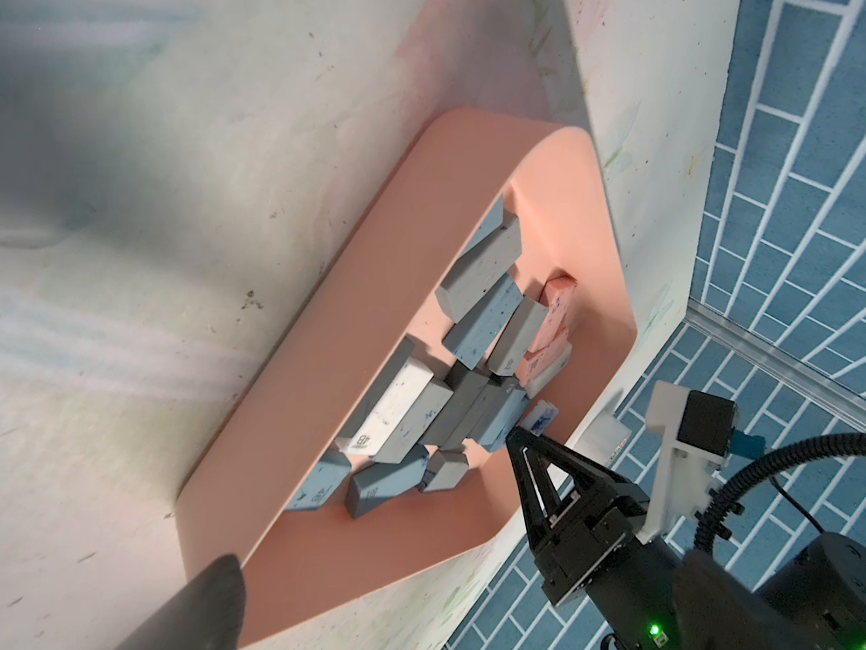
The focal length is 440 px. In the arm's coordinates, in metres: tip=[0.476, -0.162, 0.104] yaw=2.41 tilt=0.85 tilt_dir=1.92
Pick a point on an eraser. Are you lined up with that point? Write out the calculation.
Eraser: pixel (471, 337)
Spot straight below the gripper: (326, 405)
Error right in the picture ≈ 0.078 m
Error up in the picture ≈ -0.057 m, ignoring height (the point only appears above the landing spot because of the viewpoint)
Picture right, in the arm's axes = (cos(yaw), sin(yaw)) = (cos(2.41), sin(2.41)) = (-0.744, 0.668)
Picture up, in the arm's axes = (-sin(yaw), cos(yaw)) = (-0.668, -0.744)
Move = error right × picture right + error up × picture up = 0.078 × (-0.744, 0.668) + (-0.057) × (-0.668, -0.744) = (-0.020, 0.095) m
New position = tip + move = (0.476, -0.162) + (-0.020, 0.095) = (0.456, -0.067) m
Distance to move = √((-0.020)² + 0.095²) = 0.097 m
Lined up (within 0.02 m)? 0.097 ≥ 0.02, so no
